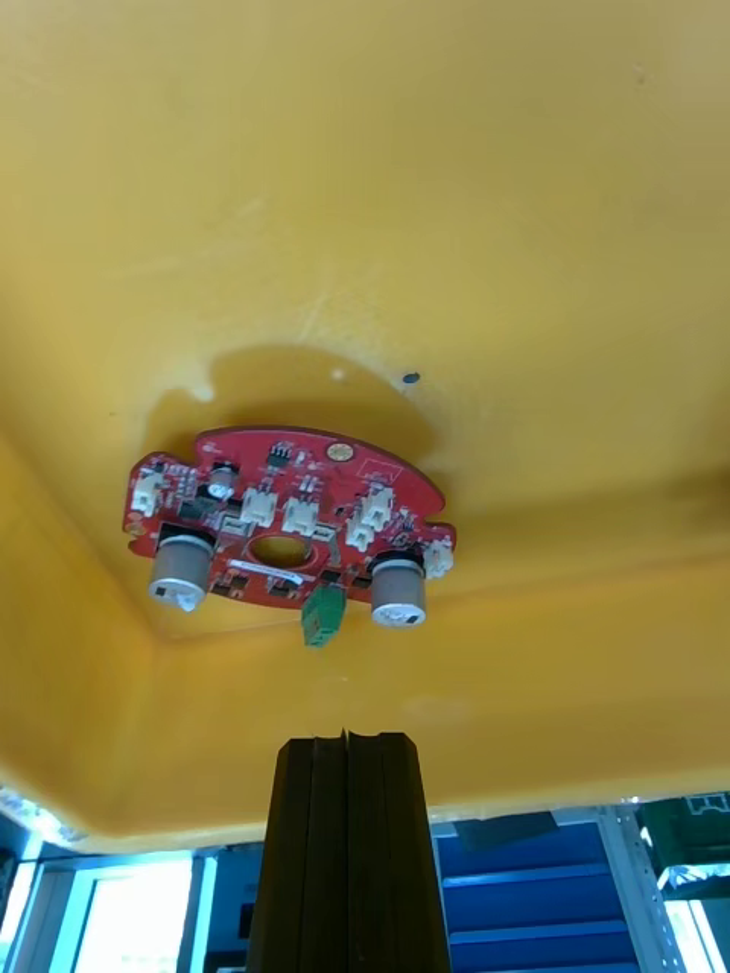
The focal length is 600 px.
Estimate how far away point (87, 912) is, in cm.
254.5
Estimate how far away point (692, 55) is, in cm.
10.3
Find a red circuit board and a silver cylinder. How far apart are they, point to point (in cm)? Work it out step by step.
Red circuit board: pixel (341, 478), depth ≈ 15.0 cm
Silver cylinder: pixel (396, 593), depth ≈ 16.8 cm
Offset across the image ≈ 3.6 cm
Depth offset = 16.8 - 15.0 = 1.8 cm
Total distance = √(offset across the image² + depth offset²) = √(3.6² + 1.8²) = 4.0 cm
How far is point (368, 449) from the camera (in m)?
0.143
